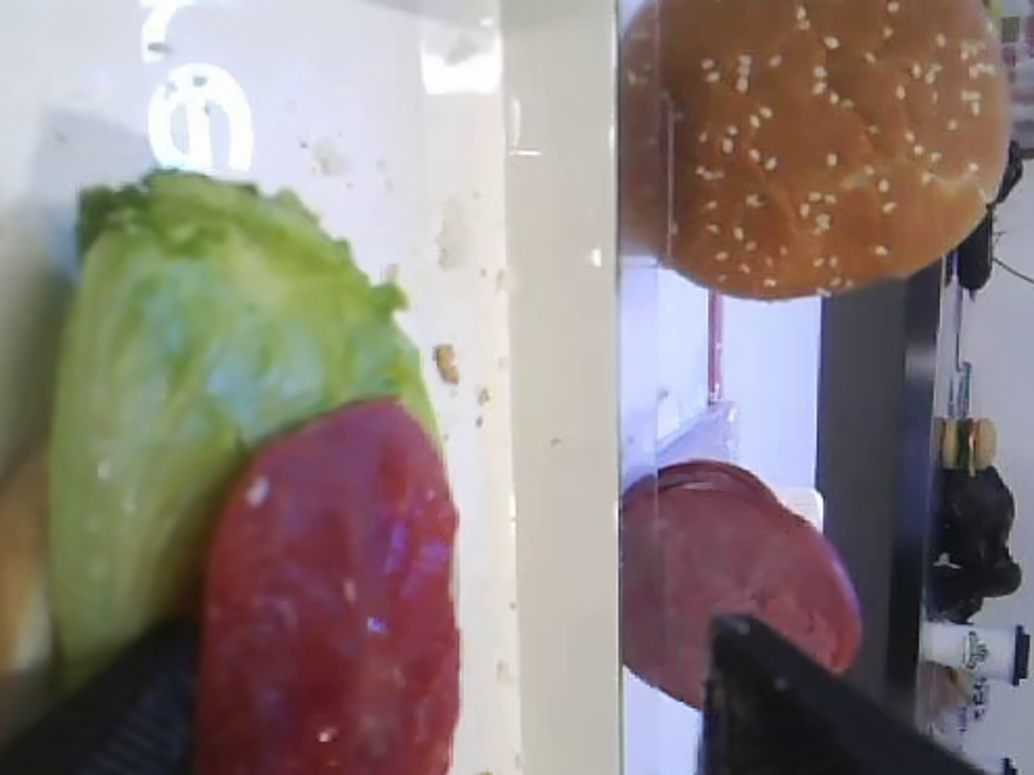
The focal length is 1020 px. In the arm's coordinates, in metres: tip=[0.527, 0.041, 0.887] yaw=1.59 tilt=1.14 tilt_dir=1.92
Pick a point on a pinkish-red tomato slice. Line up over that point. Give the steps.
Pinkish-red tomato slice: at (335, 692)
Spot straight below the gripper: (369, 676)
Gap right in the image ≈ -0.006 m
Gap up in the image ≈ 0.000 m
Image right, in the arm's axes = (cos(yaw), sin(yaw)) = (cos(1.59), sin(1.59)) = (-0.019, 1.000)
Image up, in the arm's axes = (-sin(yaw), cos(yaw)) = (-1.000, -0.019)
Move = gap right × image right + gap up × image up = -0.006 × (-0.019, 1.000) + 0.000 × (-1.000, -0.019) = (0.000, -0.006) m
New position = tip + move = (0.527, 0.041) + (0.000, -0.006) = (0.527, 0.035) m
Length of the move = √(0.000² + (-0.006)²) = 0.006 m
Already lined up (within 0.02 m)? 0.006 < 0.02, so yes
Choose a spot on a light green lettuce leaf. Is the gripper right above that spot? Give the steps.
Light green lettuce leaf: at (201, 400)
Spot straight below the gripper: (369, 676)
Gap right in the image ≈ -0.017 m
Gap up in the image ≈ 0.034 m
Image right, in the arm's axes = (cos(yaw), sin(yaw)) = (cos(1.59), sin(1.59)) = (-0.019, 1.000)
Image up, in the arm's axes = (-sin(yaw), cos(yaw)) = (-1.000, -0.019)
Move = gap right × image right + gap up × image up = -0.017 × (-0.019, 1.000) + 0.034 × (-1.000, -0.019) = (-0.034, -0.018) m
New position = tip + move = (0.527, 0.041) + (-0.034, -0.018) = (0.493, 0.023) m
Length of the move = √((-0.034)² + (-0.018)²) = 0.038 m
Lined up (within 0.02 m)? 0.038 ≥ 0.02, so no
